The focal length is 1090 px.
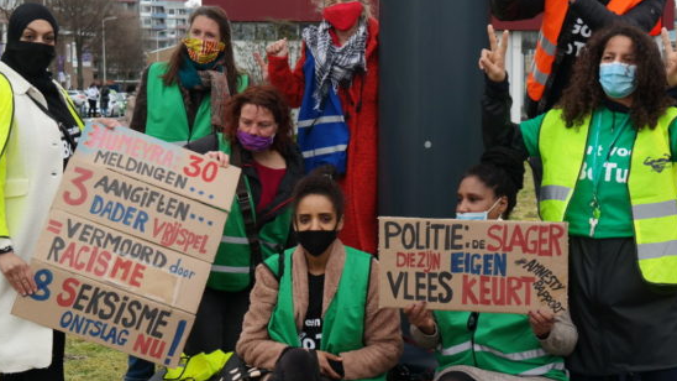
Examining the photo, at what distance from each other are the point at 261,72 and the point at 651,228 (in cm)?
1529

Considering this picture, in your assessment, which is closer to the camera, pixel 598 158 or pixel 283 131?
pixel 598 158

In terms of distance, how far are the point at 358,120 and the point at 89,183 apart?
4.55ft

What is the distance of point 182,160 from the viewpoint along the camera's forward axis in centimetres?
480

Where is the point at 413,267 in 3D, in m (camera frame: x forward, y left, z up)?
(4.28, -0.30, -0.30)

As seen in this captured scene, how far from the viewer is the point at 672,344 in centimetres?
425

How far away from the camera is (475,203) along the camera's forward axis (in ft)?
14.7

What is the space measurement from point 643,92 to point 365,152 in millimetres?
1559

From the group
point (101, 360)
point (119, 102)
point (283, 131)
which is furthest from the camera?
point (119, 102)

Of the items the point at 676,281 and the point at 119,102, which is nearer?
the point at 676,281

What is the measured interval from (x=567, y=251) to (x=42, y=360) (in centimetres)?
228

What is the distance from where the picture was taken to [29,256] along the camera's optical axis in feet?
15.5

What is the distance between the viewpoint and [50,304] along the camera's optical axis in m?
4.61

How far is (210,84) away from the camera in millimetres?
5386

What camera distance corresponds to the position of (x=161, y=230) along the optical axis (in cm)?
470

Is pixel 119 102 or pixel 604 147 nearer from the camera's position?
pixel 604 147

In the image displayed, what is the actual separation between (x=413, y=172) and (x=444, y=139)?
22 centimetres

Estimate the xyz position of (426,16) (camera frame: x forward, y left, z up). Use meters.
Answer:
(5.01, -0.41, 0.80)

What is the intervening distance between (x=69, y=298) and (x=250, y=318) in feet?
2.50

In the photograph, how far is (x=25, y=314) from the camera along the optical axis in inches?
180

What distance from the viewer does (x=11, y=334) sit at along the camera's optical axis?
4.70 m

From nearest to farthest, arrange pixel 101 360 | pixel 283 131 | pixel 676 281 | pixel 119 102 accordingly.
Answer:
1. pixel 676 281
2. pixel 283 131
3. pixel 101 360
4. pixel 119 102

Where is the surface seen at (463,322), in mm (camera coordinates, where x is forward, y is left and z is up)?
(4429, -513, -538)
